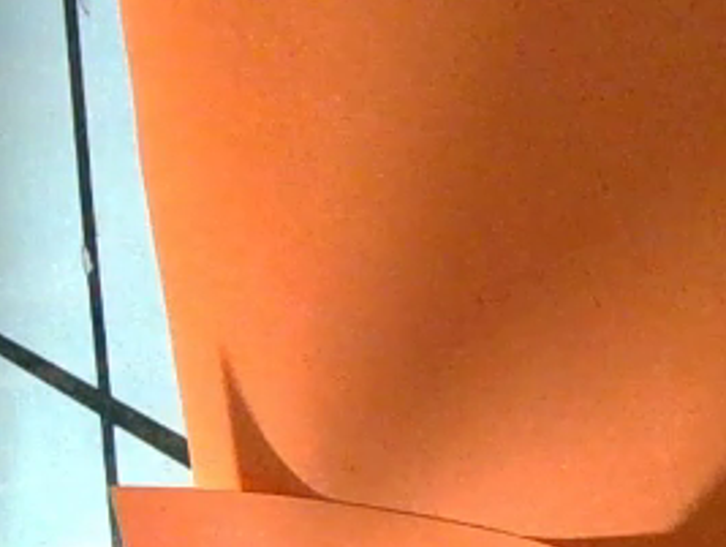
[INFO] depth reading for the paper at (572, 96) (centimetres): 7.9
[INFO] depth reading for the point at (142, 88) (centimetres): 13.0
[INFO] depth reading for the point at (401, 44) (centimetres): 9.3
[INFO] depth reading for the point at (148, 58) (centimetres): 12.8
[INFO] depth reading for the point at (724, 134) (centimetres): 6.9
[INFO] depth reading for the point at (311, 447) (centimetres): 11.4
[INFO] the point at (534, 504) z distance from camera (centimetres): 8.9
